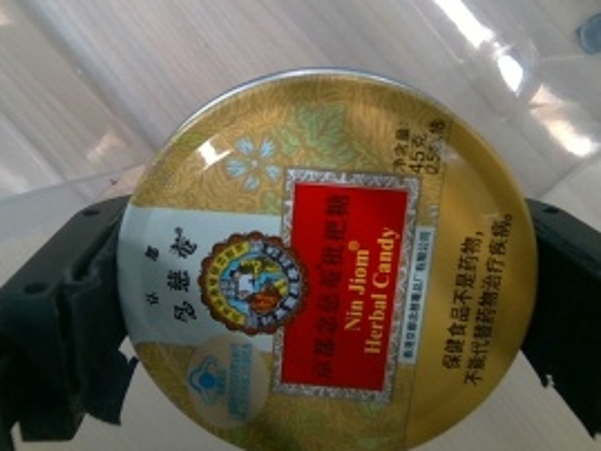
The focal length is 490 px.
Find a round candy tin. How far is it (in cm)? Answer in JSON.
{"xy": [327, 246], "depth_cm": 6.7}
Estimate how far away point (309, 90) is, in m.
0.064
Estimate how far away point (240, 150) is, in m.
0.066
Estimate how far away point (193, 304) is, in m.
0.070
